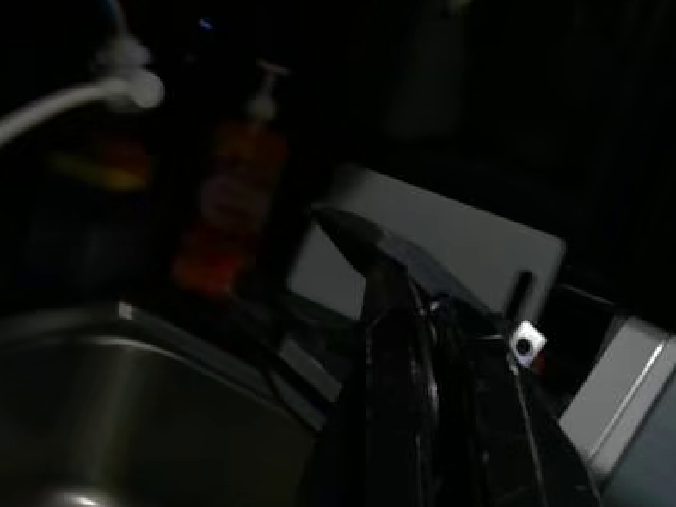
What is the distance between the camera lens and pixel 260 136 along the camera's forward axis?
0.764 m

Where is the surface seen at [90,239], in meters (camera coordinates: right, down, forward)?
(-0.240, -0.014, 0.693)

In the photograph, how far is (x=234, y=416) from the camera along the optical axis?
2.196ft

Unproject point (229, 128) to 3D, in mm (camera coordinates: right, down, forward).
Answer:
(-115, -135, 753)

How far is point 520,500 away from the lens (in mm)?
66

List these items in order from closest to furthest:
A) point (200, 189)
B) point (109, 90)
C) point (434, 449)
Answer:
point (434, 449) < point (109, 90) < point (200, 189)

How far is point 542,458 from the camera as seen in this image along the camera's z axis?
2.76 inches

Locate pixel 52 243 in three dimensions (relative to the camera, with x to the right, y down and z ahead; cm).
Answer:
(-27.3, -1.0, 68.3)

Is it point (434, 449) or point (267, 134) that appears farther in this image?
point (267, 134)

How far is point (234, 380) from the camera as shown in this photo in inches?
26.90

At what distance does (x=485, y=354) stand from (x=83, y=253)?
66.8 centimetres

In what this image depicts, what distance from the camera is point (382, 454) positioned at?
7.0cm

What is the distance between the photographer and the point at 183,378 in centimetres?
68.6

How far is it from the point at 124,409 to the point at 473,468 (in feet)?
2.181

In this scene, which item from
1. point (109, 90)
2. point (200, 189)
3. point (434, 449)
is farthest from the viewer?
point (200, 189)

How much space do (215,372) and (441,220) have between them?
313 millimetres

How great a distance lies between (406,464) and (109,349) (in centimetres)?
65.0

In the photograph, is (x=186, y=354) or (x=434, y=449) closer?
(x=434, y=449)

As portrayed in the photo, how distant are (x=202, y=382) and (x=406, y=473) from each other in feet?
2.094

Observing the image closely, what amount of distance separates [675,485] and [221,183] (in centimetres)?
66.7

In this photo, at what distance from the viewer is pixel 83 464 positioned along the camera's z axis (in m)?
0.682

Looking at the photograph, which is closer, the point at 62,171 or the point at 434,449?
the point at 434,449

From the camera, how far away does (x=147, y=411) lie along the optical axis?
2.257 ft
